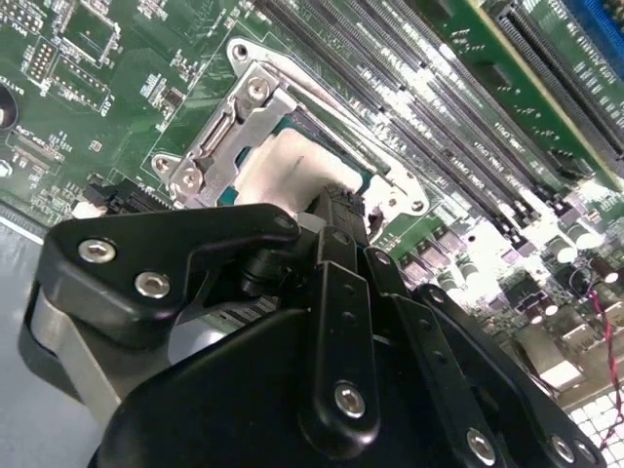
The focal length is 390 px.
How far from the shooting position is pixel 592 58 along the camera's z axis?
0.451ft

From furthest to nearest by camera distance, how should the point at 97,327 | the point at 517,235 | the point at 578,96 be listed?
the point at 517,235 > the point at 578,96 > the point at 97,327

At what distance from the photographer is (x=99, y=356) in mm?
64

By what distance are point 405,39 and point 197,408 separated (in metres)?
0.130

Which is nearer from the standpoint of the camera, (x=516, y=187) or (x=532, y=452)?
(x=532, y=452)

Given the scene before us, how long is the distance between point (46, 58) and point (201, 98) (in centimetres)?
5.8

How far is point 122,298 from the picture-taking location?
6.5cm

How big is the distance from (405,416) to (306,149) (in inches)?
4.07

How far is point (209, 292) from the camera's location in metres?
0.105

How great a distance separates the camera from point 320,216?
0.143 metres

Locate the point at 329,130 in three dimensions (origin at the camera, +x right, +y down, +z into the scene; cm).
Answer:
(0.7, -3.9, 14.9)

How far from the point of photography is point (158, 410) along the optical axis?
54 mm

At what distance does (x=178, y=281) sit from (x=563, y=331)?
191mm

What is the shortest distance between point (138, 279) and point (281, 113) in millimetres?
92

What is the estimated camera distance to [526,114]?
0.132 metres

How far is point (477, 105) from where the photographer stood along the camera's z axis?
0.476 ft

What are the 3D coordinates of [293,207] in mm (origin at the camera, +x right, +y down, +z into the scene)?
(-7, -10, 162)

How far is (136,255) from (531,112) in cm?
12.8

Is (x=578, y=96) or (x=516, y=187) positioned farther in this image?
(x=516, y=187)

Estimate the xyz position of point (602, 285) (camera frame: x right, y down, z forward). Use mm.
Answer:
(140, 25, 183)

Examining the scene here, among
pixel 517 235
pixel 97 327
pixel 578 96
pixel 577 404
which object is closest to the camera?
pixel 97 327

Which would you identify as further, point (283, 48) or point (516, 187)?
point (516, 187)

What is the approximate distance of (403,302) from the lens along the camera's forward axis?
0.323 feet
